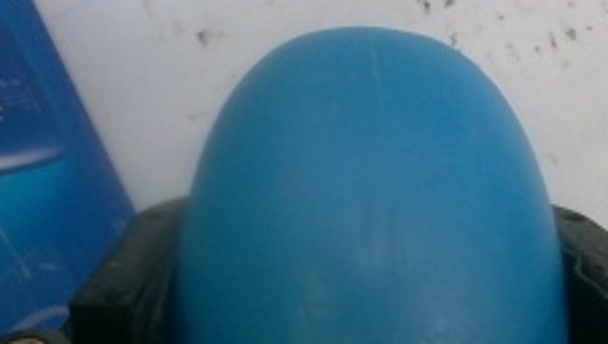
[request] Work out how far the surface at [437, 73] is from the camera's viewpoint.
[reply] approximately 9.2 centimetres
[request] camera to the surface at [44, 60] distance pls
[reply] approximately 28.9 centimetres
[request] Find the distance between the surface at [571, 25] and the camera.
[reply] approximately 31.6 centimetres
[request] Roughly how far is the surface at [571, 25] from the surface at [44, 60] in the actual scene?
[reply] approximately 27.3 centimetres
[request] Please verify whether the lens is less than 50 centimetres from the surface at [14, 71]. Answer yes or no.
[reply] yes
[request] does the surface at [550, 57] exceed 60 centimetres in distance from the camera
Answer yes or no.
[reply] no
